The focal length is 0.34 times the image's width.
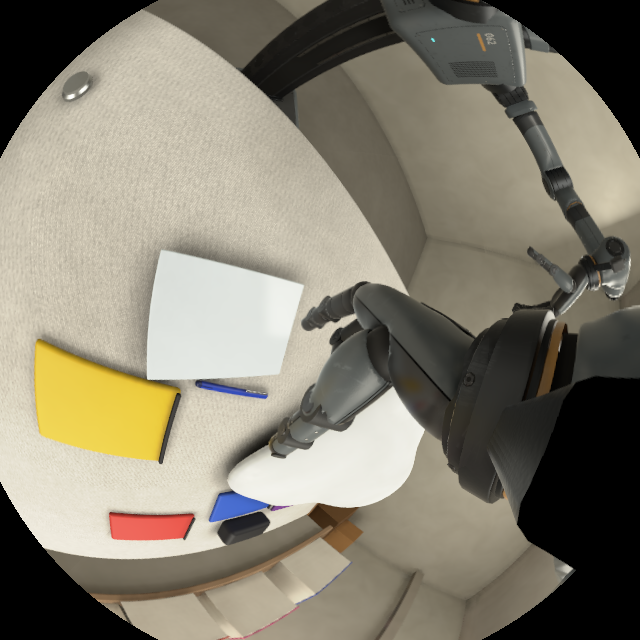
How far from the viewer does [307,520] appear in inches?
47.89

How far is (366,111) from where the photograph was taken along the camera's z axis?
1.18m

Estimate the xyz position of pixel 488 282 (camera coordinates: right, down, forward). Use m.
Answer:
(1.966, -0.438, 1.960)

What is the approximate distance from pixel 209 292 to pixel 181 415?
0.722 feet

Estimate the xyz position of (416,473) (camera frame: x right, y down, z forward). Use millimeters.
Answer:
(1017, 1618, 1715)

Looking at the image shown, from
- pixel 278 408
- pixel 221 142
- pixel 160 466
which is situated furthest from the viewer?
pixel 278 408

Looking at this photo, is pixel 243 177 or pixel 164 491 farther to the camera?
pixel 164 491

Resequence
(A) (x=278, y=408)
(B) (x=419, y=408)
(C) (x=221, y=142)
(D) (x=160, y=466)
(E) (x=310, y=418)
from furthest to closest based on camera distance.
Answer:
(A) (x=278, y=408) > (D) (x=160, y=466) > (C) (x=221, y=142) > (E) (x=310, y=418) > (B) (x=419, y=408)

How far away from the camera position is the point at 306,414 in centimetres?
10.4

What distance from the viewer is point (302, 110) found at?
2.874 ft

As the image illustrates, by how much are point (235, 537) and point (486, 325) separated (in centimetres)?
260.5

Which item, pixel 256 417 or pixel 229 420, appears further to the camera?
pixel 256 417

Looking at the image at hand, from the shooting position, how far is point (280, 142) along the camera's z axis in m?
0.26

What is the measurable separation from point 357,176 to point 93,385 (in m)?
1.79

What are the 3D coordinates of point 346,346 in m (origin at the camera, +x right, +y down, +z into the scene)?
(0.011, 0.011, 0.093)

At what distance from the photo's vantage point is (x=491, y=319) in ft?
6.02

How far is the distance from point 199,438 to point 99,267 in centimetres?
33.1

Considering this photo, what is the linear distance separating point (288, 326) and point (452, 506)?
256.3 centimetres

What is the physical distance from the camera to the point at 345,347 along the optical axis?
0.09m

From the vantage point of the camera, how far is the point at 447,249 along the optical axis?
2401 mm

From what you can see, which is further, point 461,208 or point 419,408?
point 461,208

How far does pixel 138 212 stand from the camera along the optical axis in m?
0.17

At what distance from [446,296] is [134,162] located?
2.71 metres
